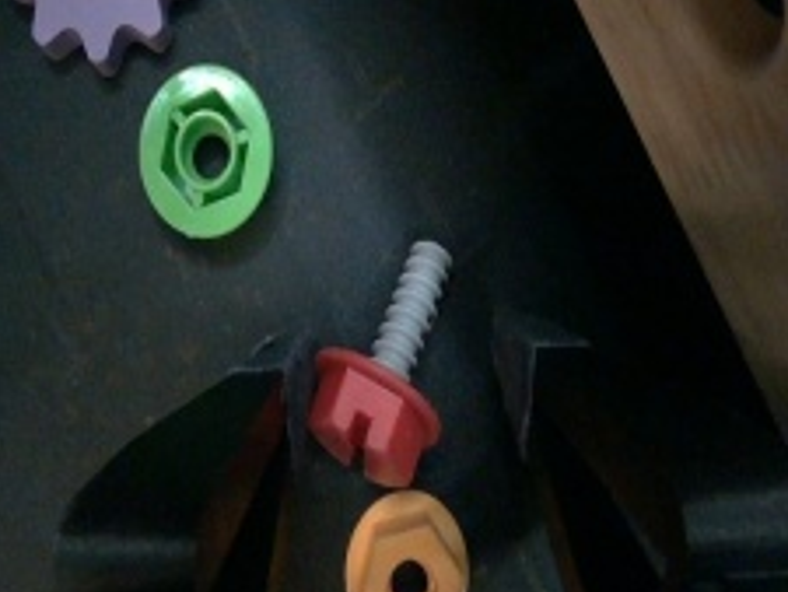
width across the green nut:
31 mm
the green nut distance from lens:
139 mm
